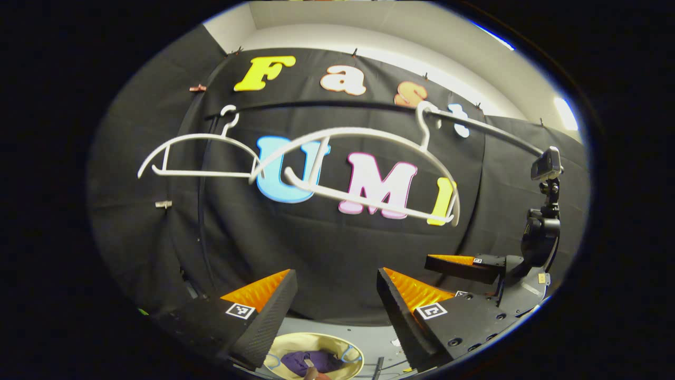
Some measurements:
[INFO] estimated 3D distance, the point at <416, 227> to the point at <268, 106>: 78.3 centimeters
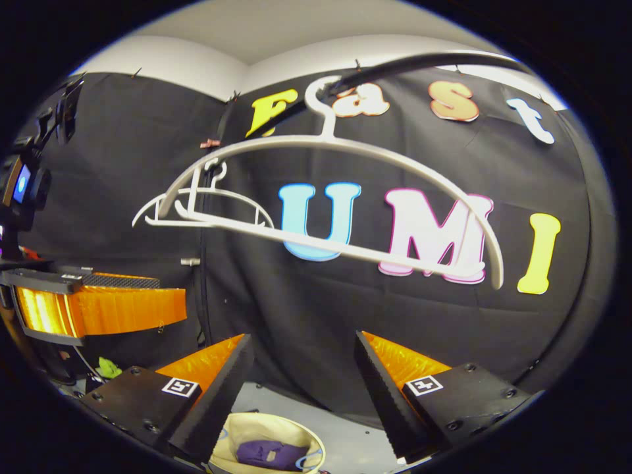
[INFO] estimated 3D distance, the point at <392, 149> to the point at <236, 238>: 75.7 centimeters
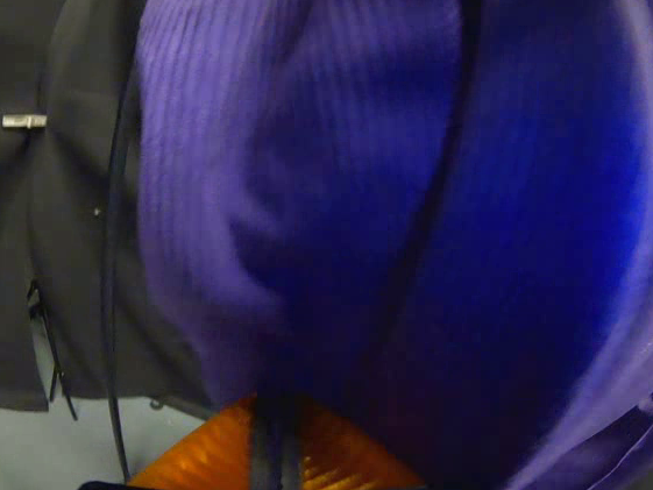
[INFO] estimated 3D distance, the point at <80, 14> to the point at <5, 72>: 21.6 centimeters
